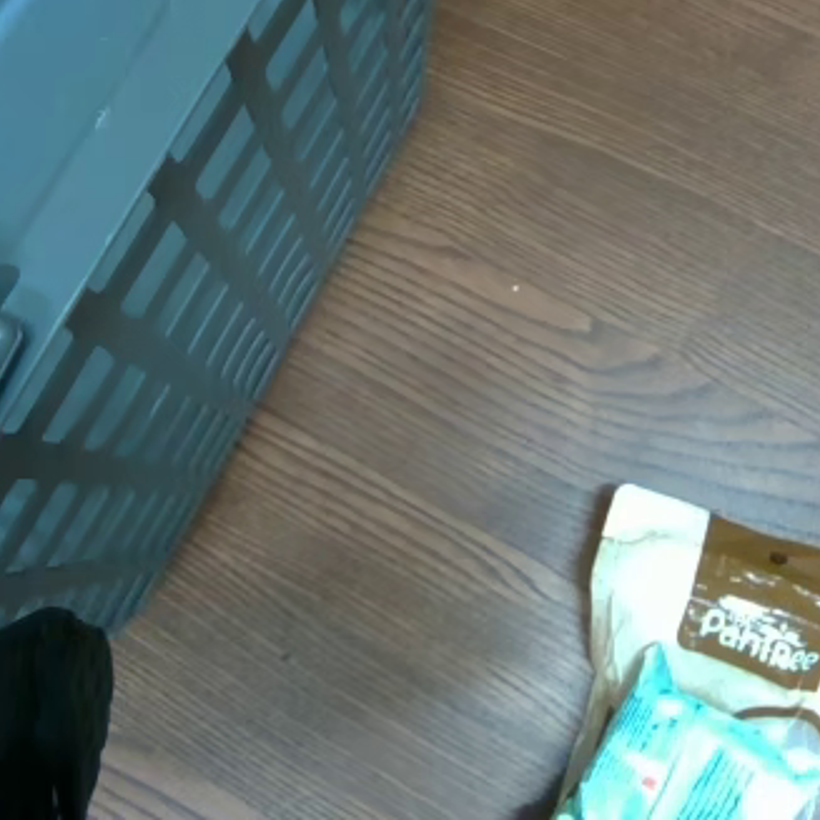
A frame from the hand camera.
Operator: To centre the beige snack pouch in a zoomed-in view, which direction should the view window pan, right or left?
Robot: right
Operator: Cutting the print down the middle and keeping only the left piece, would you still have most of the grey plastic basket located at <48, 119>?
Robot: yes
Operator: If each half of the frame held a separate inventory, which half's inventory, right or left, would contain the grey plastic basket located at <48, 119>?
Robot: left
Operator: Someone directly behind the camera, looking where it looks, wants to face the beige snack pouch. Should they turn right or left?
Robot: right
